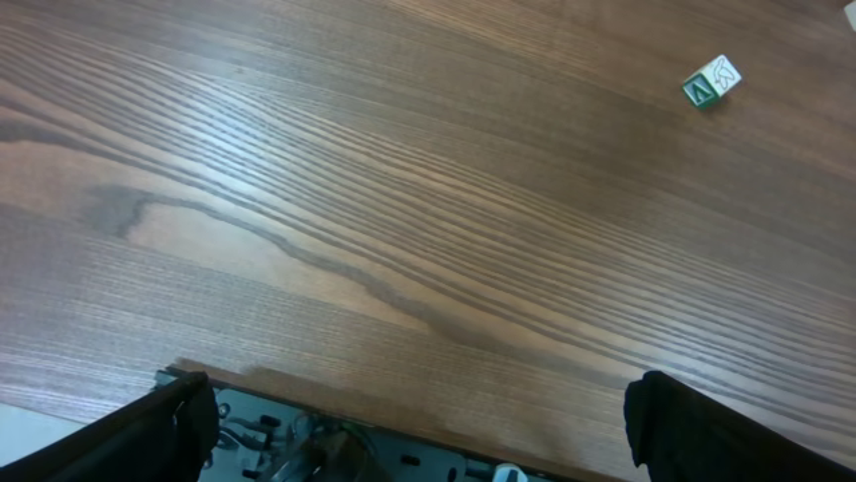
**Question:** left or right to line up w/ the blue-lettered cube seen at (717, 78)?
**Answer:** right

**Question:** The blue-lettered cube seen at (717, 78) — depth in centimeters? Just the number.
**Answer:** 39

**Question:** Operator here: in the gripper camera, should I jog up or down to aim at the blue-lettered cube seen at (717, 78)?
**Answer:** up

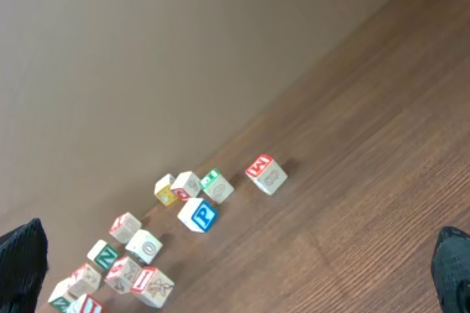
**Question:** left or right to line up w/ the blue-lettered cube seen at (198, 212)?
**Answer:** left

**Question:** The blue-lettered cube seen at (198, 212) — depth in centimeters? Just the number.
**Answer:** 49

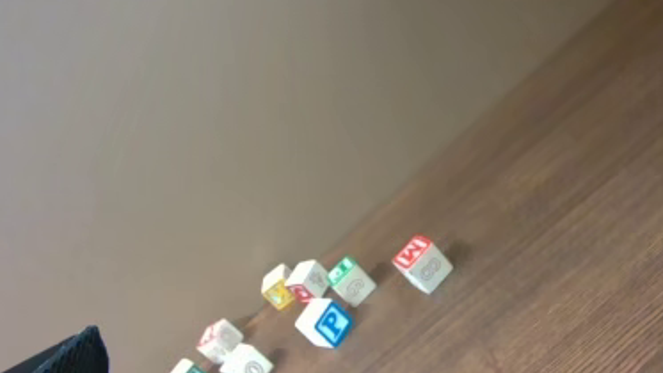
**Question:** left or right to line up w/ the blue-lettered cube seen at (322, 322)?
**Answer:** left

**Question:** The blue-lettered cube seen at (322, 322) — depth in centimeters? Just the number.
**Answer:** 49

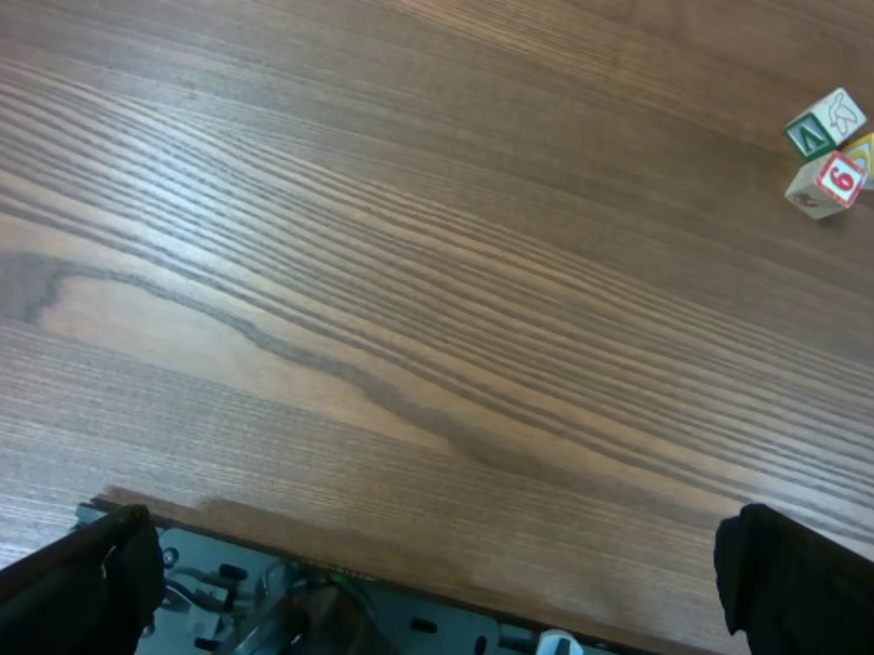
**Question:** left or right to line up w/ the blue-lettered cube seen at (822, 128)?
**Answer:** right

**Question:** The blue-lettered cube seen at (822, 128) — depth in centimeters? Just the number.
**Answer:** 39

